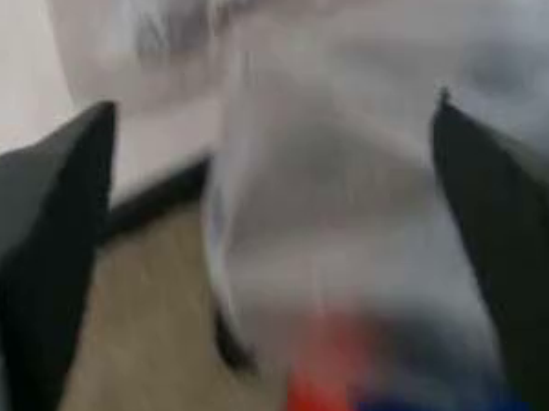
camera-nearest of pixel (183, 72) and pixel (269, 406): pixel (183, 72)
camera proximity pixel (156, 6) vs pixel (189, 386): pixel (156, 6)
true distance pixel (156, 6) to pixel (269, 406): 297 millimeters
pixel (182, 44) compared to pixel (119, 331), nearer: pixel (182, 44)
pixel (154, 4) observed depth: 396 millimeters
real distance pixel (183, 72) to pixel (182, 44): 18 millimeters
